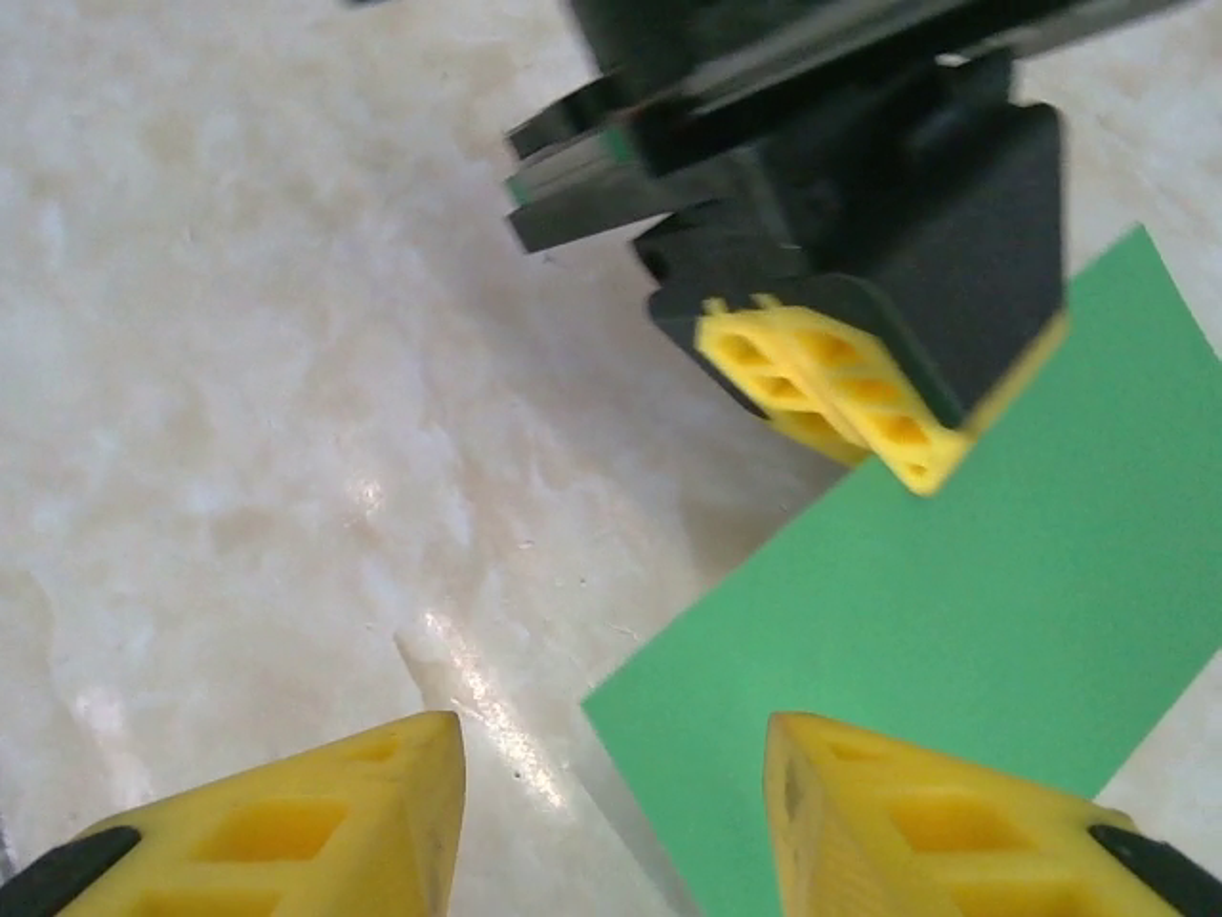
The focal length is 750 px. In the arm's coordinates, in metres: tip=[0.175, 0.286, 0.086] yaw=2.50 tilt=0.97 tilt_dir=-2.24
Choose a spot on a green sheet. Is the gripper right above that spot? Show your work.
Green sheet: at (1012, 621)
Going straight down, the gripper lands at: (608, 781)
Error right in the picture: about 0.087 m
Error up in the picture: about 0.034 m
Picture right, in the arm's axes = (cos(yaw), sin(yaw)) = (cos(2.50), sin(2.50)) = (-0.801, 0.598)
Picture up, in the arm's axes = (-sin(yaw), cos(yaw)) = (-0.598, -0.801)
Move = error right * picture right + error up * picture up = 0.087 * (-0.801, 0.598) + 0.034 * (-0.598, -0.801) = (-0.090, 0.025) m
Goal = tip + move = (0.175, 0.286) + (-0.090, 0.025) = (0.085, 0.311) m
Distance to move = sqrt((-0.090)^2 + 0.025^2) = 0.093 m
Lined up (within 0.02 m)? 0.093 >= 0.02, so no
